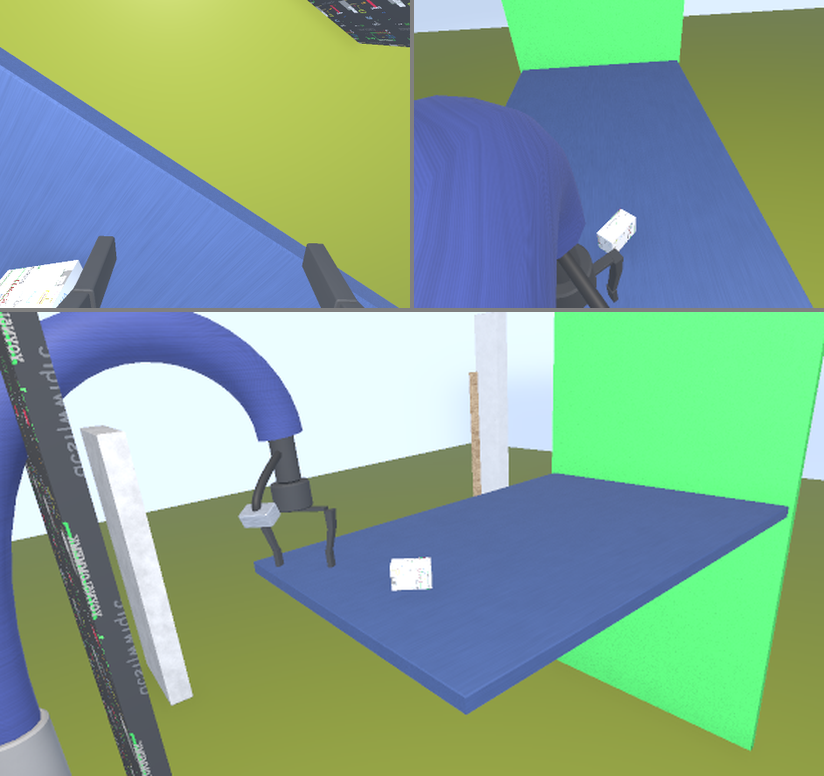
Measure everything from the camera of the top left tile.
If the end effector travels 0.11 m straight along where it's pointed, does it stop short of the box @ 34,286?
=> Nope
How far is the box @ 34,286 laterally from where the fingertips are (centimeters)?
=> 14.7 left
